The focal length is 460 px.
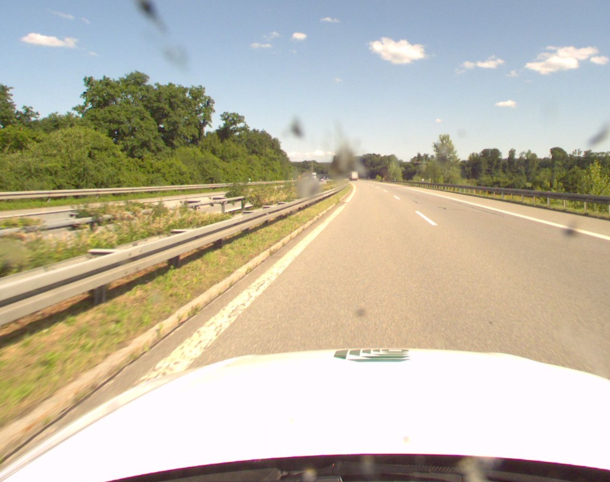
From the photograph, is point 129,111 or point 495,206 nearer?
point 495,206

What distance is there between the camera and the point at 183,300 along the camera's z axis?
18.9ft

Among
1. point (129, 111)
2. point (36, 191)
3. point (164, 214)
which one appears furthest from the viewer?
point (129, 111)

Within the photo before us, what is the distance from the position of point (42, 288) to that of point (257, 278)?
11.4ft

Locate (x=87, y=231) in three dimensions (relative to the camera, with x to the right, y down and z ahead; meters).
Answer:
(-2.79, -0.17, 6.48)

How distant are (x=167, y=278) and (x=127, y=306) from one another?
1.30 metres

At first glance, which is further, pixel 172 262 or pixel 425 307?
pixel 172 262

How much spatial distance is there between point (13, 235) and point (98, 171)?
29.4m

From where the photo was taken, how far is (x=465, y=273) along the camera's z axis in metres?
6.95

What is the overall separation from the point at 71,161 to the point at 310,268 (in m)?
26.6

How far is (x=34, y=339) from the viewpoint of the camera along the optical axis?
4.28 m

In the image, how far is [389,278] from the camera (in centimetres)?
690

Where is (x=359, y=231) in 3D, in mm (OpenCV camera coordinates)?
(1564, -266, 12644)

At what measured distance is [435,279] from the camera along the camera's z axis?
22.0 ft

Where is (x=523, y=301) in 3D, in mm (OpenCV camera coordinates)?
(2650, 718, 5375)

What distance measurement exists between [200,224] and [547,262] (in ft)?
19.7

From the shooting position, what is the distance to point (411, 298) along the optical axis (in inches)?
225

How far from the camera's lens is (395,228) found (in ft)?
43.6

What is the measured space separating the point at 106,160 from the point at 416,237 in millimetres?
27881

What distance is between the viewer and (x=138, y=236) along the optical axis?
6592 millimetres

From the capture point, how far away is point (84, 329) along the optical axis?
4519 mm

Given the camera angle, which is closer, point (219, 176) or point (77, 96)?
point (219, 176)

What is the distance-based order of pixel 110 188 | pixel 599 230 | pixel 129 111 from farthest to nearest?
pixel 129 111 → pixel 110 188 → pixel 599 230
